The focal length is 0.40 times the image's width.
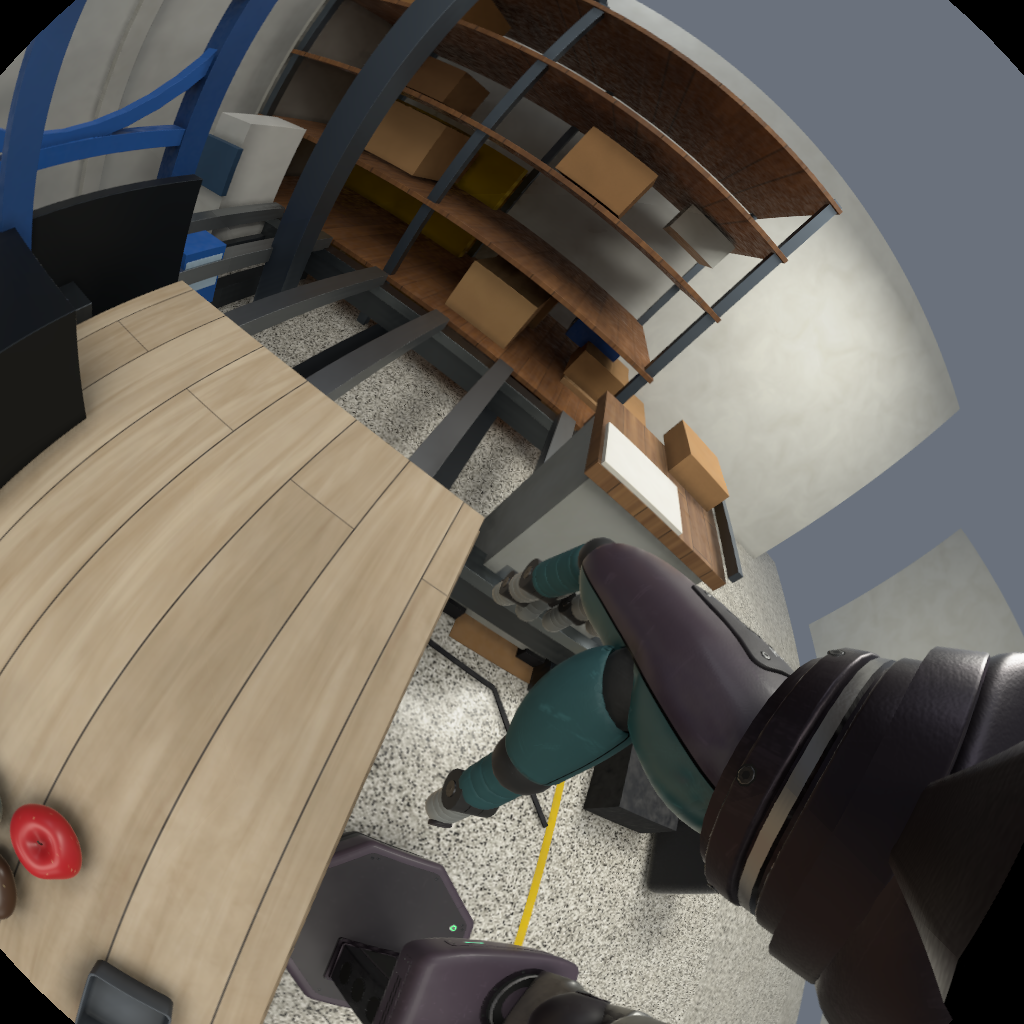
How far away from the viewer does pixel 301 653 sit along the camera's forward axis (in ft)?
1.557

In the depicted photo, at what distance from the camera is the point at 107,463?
390mm

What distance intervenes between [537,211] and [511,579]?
148.59 inches

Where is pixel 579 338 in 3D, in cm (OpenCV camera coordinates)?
(46.0, -118.1, 256.5)

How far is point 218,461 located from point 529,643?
4.098 ft

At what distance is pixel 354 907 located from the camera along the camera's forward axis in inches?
22.33

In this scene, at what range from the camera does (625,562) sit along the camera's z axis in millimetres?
118

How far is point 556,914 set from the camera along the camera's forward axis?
0.982m

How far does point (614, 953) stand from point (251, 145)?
4131mm

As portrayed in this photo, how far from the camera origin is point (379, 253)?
6.782 ft

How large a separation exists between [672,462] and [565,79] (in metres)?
1.979

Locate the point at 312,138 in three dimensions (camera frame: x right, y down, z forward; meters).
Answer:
(-1.160, -2.172, 1.432)

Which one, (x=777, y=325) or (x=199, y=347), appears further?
(x=777, y=325)

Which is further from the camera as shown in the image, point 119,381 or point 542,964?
point 119,381

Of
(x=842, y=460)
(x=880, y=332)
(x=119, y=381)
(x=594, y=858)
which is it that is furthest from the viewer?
(x=842, y=460)

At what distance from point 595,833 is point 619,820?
0.120 meters

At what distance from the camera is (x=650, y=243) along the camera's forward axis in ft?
9.223

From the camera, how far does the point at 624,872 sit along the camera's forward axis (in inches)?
48.64

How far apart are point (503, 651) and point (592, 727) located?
1.582m

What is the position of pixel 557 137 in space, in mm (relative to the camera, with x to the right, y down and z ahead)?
(385, -3165, 2378)

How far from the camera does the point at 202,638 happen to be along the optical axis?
395mm

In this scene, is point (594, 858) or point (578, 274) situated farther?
point (578, 274)

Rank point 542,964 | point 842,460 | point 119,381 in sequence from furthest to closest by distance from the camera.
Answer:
point 842,460 → point 119,381 → point 542,964
